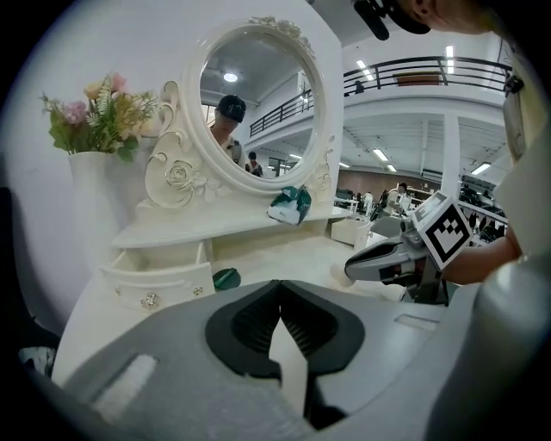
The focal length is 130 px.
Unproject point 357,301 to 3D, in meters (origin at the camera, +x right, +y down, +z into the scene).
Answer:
(0.048, 0.050, 0.062)

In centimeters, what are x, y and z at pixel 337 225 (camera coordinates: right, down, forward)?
(21.4, 2.5, 43.8)

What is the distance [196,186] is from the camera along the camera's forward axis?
285 mm

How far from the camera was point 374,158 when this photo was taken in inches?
141.07

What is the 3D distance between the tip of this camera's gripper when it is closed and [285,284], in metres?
0.014

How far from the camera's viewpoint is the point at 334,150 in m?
0.543

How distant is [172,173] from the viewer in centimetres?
23.4

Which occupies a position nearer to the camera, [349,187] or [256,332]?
[256,332]

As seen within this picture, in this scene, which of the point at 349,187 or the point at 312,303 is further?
the point at 349,187

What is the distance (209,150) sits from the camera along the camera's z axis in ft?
0.878

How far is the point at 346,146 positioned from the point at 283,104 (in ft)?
8.277

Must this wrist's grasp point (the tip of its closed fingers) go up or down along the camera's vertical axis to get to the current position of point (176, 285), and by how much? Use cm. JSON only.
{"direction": "down", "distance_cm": 3.3}

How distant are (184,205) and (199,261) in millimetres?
185

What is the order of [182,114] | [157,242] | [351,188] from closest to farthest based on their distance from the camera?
[157,242] < [182,114] < [351,188]

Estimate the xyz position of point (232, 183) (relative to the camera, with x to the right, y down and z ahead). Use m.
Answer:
(-0.117, -0.092, 0.332)

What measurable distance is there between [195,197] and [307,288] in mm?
319

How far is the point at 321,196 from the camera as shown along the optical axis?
21.85 inches

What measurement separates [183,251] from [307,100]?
4.638 meters

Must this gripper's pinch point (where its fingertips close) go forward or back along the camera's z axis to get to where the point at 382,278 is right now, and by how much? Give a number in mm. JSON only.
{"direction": "forward", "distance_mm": 42}

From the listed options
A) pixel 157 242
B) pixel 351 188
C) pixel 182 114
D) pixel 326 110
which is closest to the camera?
pixel 157 242

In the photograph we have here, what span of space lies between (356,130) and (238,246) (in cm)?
378.7

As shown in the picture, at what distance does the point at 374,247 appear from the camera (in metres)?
0.195

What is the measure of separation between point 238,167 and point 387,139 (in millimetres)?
4116

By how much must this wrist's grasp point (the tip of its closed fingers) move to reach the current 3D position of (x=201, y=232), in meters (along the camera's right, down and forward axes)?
(-0.140, -0.027, 0.100)

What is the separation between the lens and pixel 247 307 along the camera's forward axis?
65 millimetres

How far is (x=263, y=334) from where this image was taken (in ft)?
0.243

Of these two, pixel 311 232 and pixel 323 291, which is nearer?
pixel 323 291
